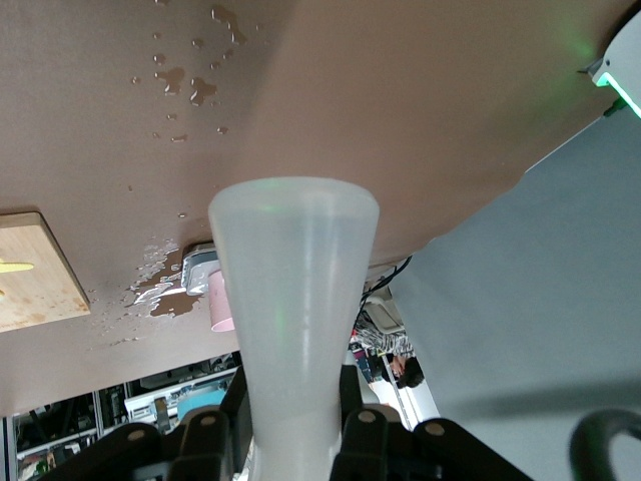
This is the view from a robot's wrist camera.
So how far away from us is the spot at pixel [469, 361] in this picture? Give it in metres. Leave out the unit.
1.809
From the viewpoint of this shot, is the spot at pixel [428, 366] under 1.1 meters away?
Nope
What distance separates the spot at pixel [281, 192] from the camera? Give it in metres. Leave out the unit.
0.127
